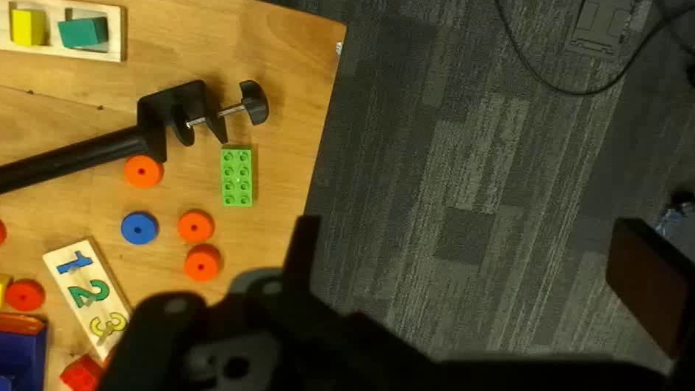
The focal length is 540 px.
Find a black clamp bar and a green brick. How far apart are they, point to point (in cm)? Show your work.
Black clamp bar: at (42, 168), depth ≈ 53.2 cm
Green brick: at (236, 176), depth ≈ 57.1 cm
Difference across the image ≈ 18.2 cm
Depth difference = 57.1 - 53.2 = 3.9 cm
Straight-line distance = sqrt(difference across the image^2 + depth difference^2) = sqrt(18.2^2 + 3.9^2) = 18.6 cm
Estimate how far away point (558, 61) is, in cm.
145.1
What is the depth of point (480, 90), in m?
1.456
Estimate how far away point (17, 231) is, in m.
0.594
